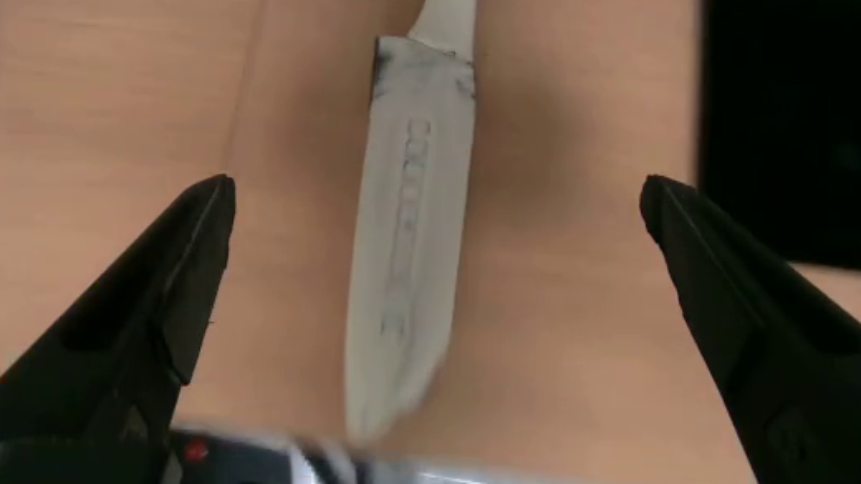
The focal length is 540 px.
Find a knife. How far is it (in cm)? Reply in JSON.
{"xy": [411, 216], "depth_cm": 20.4}
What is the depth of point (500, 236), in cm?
21.4
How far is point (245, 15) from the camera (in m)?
0.240
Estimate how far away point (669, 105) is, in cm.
22.2
